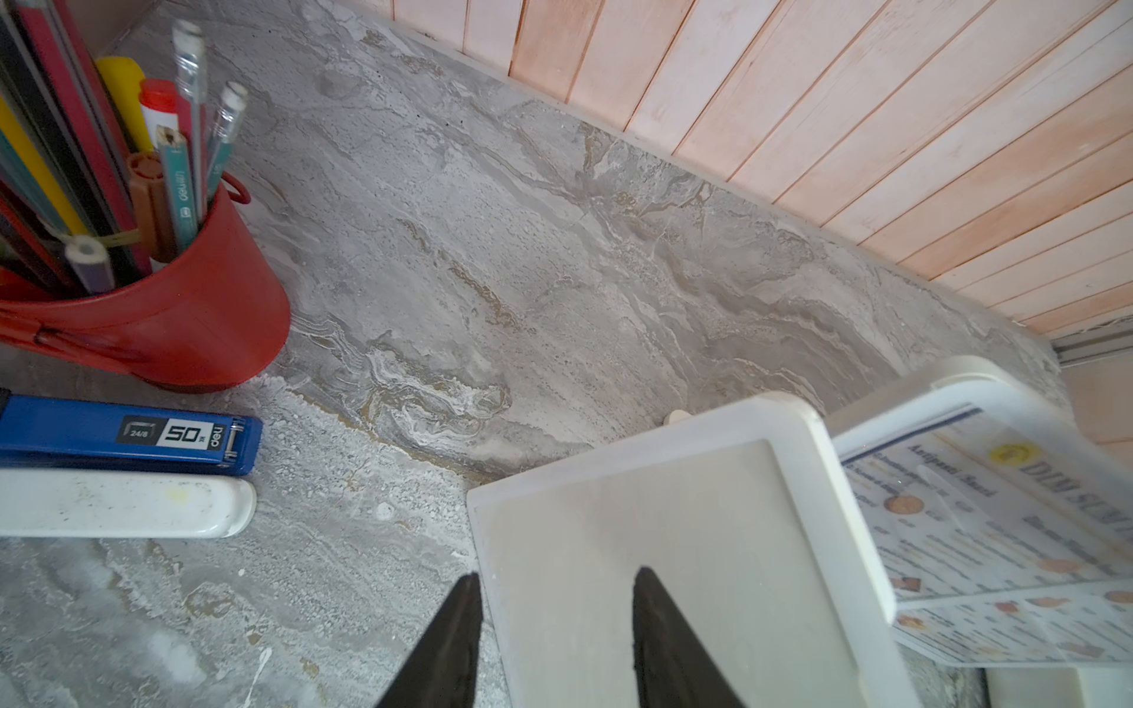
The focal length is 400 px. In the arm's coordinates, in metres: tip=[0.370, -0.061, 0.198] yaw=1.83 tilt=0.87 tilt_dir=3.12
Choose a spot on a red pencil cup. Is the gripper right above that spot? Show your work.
Red pencil cup: at (190, 330)
Spot straight below the gripper: (467, 545)
Gap right in the image ≈ -0.141 m
Gap up in the image ≈ 0.091 m
Image right, in the arm's axes = (cos(yaw), sin(yaw)) = (cos(1.83), sin(1.83)) = (-0.256, 0.967)
Image up, in the arm's axes = (-sin(yaw), cos(yaw)) = (-0.967, -0.256)
Move = gap right * image right + gap up * image up = -0.141 * (-0.256, 0.967) + 0.091 * (-0.967, -0.256) = (-0.052, -0.160) m
Target = tip + move = (0.370, -0.061) + (-0.052, -0.160) = (0.318, -0.221) m
Distance to move = sqrt((-0.052)^2 + (-0.160)^2) = 0.168 m
Lined up (within 0.02 m)? 0.168 >= 0.02, so no
